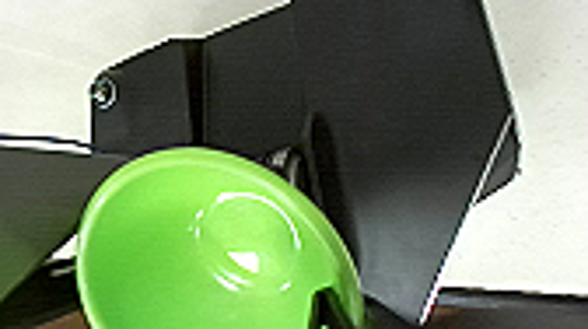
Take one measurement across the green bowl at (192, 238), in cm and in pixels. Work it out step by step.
Actual size ≈ 11.7 cm
Opposite edges: (78, 238), (341, 238)
Size in the image = 341 - 78 = 263 px
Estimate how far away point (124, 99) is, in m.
0.556
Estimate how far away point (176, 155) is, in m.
0.133
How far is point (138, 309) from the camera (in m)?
0.153
